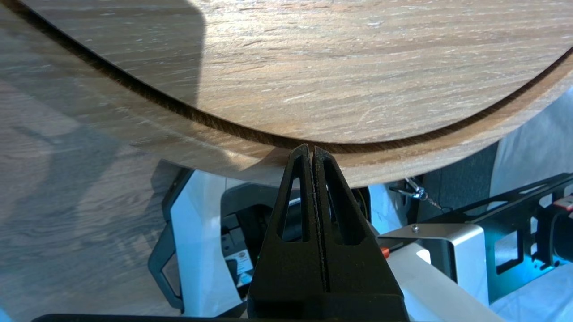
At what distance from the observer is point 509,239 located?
41.9 centimetres

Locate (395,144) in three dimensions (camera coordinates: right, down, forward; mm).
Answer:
(59, -11, 158)

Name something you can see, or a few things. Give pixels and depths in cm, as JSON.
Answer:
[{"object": "worktop", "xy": [314, 67], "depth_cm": 12.2}]

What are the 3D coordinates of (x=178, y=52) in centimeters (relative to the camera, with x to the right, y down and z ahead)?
(-3.7, -3.9, 10.0)

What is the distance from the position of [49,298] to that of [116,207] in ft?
0.993

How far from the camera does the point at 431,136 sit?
16.3cm

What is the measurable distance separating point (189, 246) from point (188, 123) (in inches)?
18.82

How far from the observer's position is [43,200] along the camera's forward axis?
0.630 metres

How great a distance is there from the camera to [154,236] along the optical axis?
0.756 m

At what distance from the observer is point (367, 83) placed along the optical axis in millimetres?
135

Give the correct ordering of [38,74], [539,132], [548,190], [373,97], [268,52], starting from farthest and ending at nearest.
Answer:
[539,132] > [548,190] > [373,97] > [268,52] > [38,74]

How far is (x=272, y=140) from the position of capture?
5.10 inches

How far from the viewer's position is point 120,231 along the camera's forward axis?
71.9 centimetres

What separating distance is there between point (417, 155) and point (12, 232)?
33.08 inches

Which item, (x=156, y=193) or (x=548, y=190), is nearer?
(x=548, y=190)

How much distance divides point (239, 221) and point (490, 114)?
0.494 meters

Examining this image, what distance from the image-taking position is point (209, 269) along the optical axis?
1.836 feet

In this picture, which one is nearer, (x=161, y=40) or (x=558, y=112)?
(x=161, y=40)
